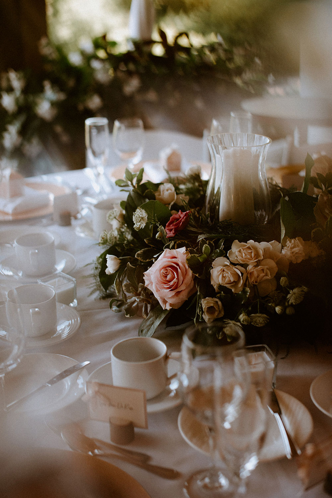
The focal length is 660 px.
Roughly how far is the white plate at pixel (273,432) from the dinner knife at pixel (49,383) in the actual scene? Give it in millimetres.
~311 mm
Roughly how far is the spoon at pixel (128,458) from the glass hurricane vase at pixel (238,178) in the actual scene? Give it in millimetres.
~508 mm
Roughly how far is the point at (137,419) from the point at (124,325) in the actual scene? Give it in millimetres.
~312 mm
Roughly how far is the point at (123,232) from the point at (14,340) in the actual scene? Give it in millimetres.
~368 mm
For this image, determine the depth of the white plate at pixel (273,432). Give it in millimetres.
Maybe 831 mm.
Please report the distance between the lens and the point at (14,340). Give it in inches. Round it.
Maybe 36 in.
